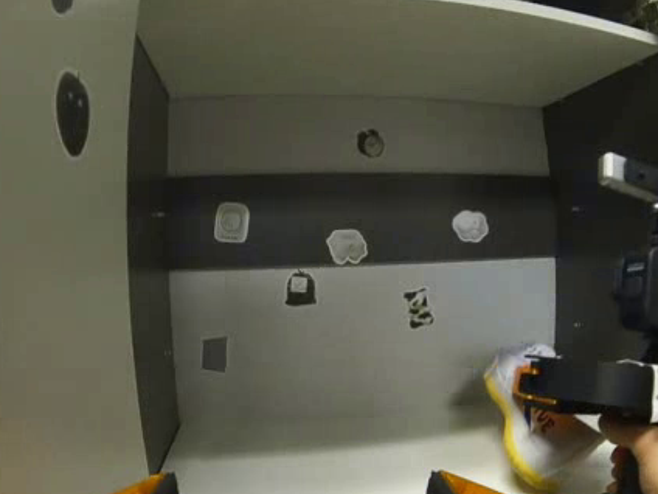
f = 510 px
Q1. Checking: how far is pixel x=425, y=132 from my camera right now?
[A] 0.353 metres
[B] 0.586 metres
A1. B

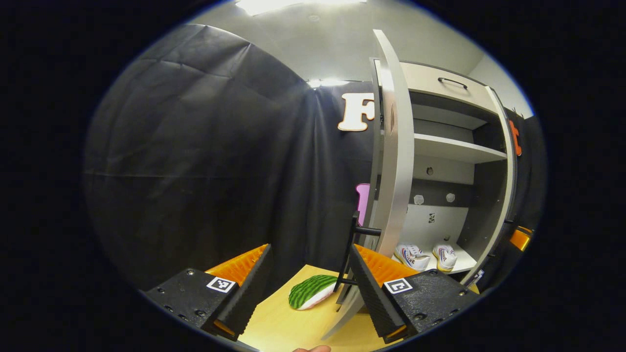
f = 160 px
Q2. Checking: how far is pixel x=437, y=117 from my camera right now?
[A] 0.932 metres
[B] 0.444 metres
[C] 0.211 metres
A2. B

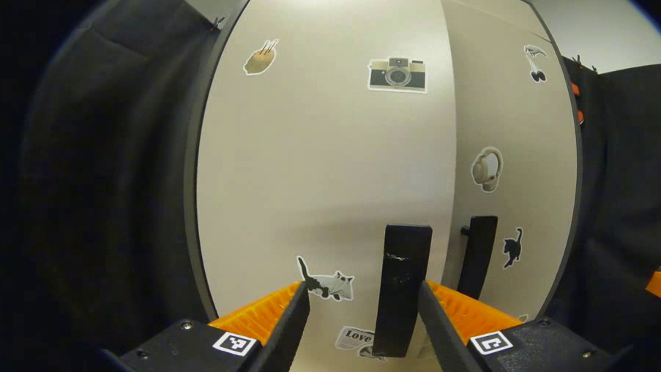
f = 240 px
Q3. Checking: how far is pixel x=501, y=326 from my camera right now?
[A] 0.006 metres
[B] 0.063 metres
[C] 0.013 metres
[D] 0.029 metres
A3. B

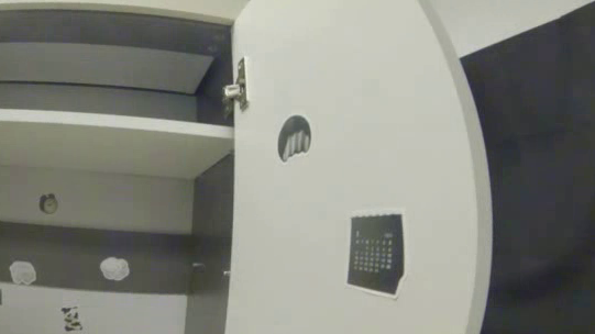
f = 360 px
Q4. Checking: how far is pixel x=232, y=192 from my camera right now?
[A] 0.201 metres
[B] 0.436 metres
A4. B

